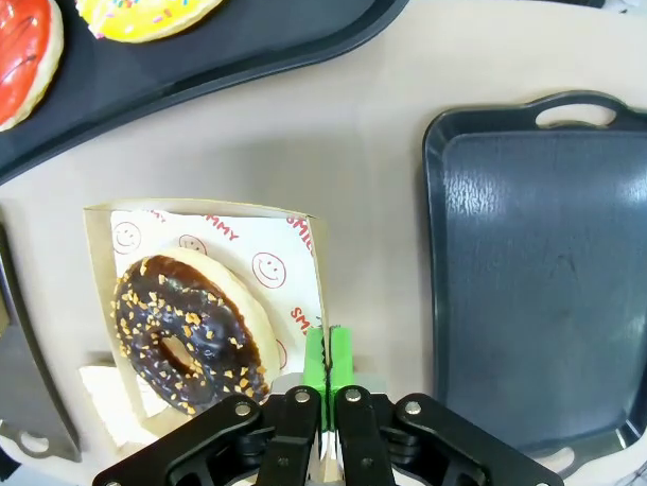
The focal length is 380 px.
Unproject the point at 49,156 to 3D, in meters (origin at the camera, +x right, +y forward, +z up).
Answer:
(-0.289, 0.325, 0.092)

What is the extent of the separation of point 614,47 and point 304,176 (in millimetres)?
324

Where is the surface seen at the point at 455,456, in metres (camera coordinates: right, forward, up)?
(0.031, 0.076, -0.050)

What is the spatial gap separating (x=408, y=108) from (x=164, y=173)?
0.222 metres

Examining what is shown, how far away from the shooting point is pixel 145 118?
1.042 ft

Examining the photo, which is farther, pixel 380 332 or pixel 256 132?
pixel 380 332

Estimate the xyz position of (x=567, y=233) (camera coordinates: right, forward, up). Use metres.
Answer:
(0.220, 0.297, 0.009)

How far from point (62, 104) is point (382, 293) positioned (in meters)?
0.376

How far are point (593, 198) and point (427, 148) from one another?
6.70 inches

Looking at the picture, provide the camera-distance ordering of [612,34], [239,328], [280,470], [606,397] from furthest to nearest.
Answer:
1. [606,397]
2. [612,34]
3. [239,328]
4. [280,470]

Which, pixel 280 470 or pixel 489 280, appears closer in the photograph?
pixel 280 470

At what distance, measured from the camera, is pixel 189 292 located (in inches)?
5.53

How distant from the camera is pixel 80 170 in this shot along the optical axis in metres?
0.338

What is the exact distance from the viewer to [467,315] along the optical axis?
0.324m

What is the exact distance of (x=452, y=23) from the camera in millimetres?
271

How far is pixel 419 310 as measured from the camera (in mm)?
334

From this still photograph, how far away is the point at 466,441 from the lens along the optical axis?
0.078 meters

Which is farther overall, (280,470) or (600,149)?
(600,149)

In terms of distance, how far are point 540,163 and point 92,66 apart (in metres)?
0.427

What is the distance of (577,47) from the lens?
25.9cm

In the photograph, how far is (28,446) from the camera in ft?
1.478

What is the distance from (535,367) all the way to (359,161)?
0.869 ft

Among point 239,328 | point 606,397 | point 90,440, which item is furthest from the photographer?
point 90,440
